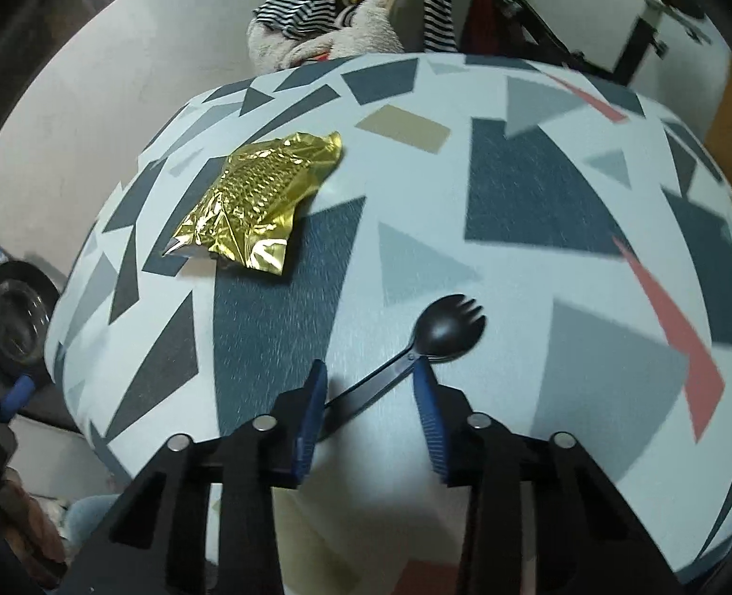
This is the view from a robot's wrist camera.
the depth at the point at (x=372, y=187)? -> About 7.4 in.
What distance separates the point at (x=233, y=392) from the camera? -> About 5.6 in.
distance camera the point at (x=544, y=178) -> About 6.4 in.
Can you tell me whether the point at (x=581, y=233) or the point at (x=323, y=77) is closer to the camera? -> The point at (x=581, y=233).
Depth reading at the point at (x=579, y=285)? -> About 5.0 in.
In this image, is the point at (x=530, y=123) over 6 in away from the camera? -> Yes.
